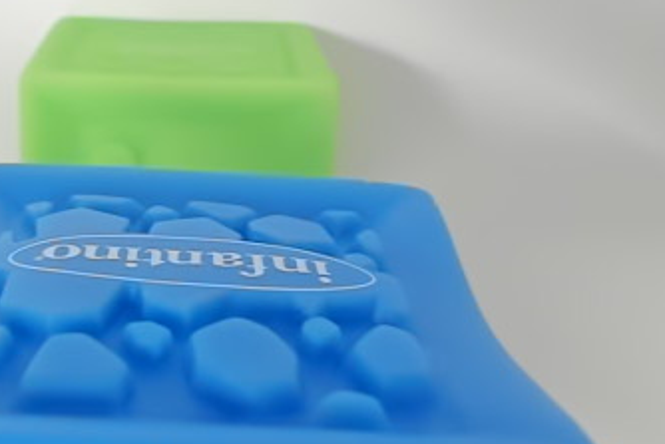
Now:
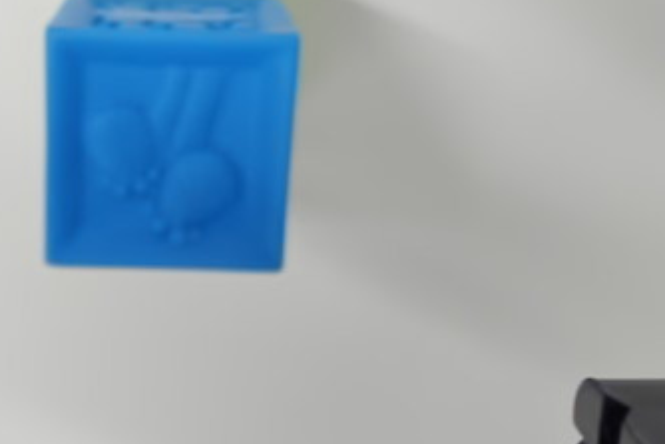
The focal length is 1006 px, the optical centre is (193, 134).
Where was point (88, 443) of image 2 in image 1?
out of view
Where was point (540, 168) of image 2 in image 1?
out of view
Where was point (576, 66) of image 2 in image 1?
out of view
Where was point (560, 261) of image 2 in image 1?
out of view
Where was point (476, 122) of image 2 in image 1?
[599, 240]
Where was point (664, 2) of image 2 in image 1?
out of view
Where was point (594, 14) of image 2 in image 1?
out of view
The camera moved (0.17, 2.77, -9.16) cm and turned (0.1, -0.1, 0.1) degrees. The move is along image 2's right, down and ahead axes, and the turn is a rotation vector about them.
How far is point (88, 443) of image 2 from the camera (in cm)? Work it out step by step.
Match in image 1: out of view, so can't triangulate
Depth ≈ 35.2 cm
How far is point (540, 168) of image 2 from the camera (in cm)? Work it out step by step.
Match in image 1: out of view, so can't triangulate
Depth ≈ 32.2 cm
